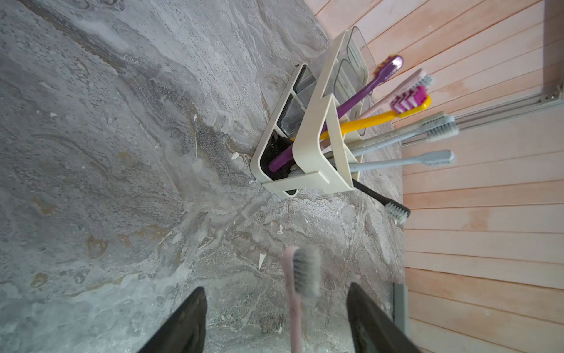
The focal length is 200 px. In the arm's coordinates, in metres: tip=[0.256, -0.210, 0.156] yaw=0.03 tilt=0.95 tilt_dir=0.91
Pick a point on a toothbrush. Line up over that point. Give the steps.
Toothbrush: at (392, 64)
Going straight down, the gripper lands at: (183, 258)
Gap right in the picture ≈ 0.115 m
Gap up in the picture ≈ 0.166 m
Picture right, in the arm's axes = (cos(yaw), sin(yaw)) = (cos(0.03), sin(0.03)) = (1.000, 0.030)
Picture up, in the arm's axes = (-sin(yaw), cos(yaw)) = (-0.030, 1.000)
Move = gap right · picture right + gap up · picture up = 0.115 · (1.000, 0.030) + 0.166 · (-0.030, 1.000) = (0.110, 0.169) m
New position = tip + move = (0.256, -0.210) + (0.110, 0.169) = (0.366, -0.041) m
Length of the move = √(0.110² + 0.169²) = 0.202 m
Already lined up (within 0.02 m)? 0.202 ≥ 0.02, so no
